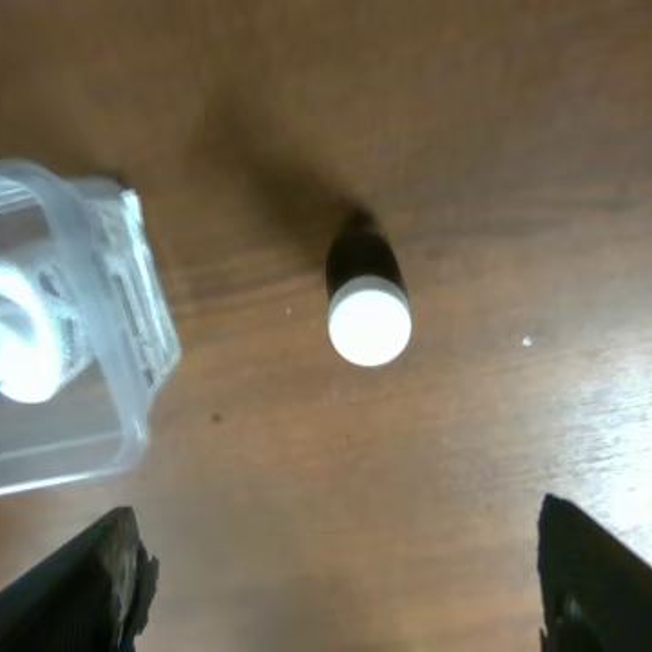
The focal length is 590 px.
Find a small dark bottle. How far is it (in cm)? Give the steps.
Pixel: (370, 319)
Opposite edges: (329, 292), (405, 288)
Apparent size = sqrt((405 - 329)^2 + (292 - 288)^2) = 76 px
True size: about 2.9 cm
Depth = focal length * true size / apparent size = 590 * 2.9 / 76 = 22.5 cm
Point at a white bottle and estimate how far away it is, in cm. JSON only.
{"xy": [8, 350], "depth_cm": 21.9}
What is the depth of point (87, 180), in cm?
31.4
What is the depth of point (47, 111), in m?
0.306
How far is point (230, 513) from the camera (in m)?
0.369
